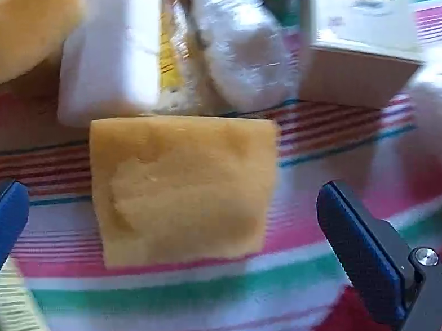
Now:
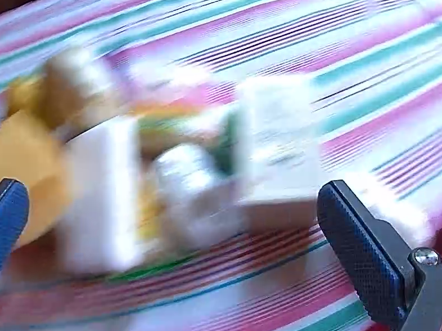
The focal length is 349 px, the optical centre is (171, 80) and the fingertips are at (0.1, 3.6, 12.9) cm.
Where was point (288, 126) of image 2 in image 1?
out of view
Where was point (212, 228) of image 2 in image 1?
[264, 84]
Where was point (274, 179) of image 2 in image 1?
[351, 26]
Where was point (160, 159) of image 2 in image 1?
out of view
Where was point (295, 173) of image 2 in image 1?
[375, 24]
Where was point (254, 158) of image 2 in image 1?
out of view
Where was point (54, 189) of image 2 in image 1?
out of view
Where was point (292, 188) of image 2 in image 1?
[373, 44]
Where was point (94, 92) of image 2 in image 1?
out of view
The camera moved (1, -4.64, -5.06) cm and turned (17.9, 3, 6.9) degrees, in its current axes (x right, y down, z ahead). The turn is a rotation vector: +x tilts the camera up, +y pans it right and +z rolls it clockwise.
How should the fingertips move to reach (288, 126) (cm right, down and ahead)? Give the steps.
Same point in image 1: out of view, so can't triangulate
Depth by eye ≈ 20.9 cm
Right of the camera ≈ 7.3 cm
Down from the camera ≈ 2.9 cm
Offset = (right, down, depth) - fingertips = (7.3, 2.9, 20.9) - (0.1, 3.6, 12.9) = (7.2, -0.7, 8.0) cm
Between the fingers? no
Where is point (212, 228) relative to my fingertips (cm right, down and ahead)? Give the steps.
Same point in image 1: (264, 84)
Lens distortion: too large to triangulate
Depth by eye ≈ 20.2 cm
Right of the camera ≈ 2.5 cm
Down from the camera ≈ 9.2 cm
Offset = (right, down, depth) - fingertips = (2.5, 9.2, 20.2) - (0.1, 3.6, 12.9) = (2.4, 5.6, 7.3) cm
Between the fingers? no
